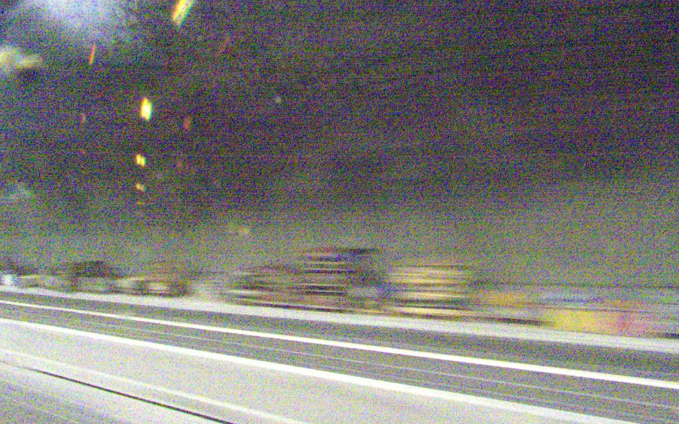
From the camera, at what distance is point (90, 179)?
18.3m

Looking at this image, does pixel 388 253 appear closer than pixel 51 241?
Yes

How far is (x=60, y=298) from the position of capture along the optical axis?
14.6 meters

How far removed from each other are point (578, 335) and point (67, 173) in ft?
61.8

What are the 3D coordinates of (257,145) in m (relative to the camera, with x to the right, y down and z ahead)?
(-2.25, -1.75, 13.03)

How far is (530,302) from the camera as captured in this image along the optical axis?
935 centimetres

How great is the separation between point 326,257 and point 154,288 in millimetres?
6997

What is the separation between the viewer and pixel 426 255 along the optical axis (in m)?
9.98

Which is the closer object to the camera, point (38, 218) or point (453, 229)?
point (453, 229)

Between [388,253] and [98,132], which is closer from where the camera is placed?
[388,253]

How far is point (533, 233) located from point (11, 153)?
20.5 m

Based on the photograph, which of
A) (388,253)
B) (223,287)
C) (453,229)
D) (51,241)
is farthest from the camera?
(51,241)

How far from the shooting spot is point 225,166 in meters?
14.2

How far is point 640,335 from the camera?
720 cm

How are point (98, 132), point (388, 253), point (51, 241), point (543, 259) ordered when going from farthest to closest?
point (51, 241)
point (98, 132)
point (388, 253)
point (543, 259)

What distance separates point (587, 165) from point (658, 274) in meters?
2.32

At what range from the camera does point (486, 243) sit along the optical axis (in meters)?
10.1

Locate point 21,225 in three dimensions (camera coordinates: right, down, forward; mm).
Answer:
(-15122, 665, 22695)

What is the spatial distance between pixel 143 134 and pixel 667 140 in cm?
1397

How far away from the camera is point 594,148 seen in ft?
28.8

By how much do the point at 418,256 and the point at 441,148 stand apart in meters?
2.40

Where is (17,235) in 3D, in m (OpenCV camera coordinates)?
(-15.61, 1.11, 23.09)

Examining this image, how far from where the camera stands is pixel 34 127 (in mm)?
17636
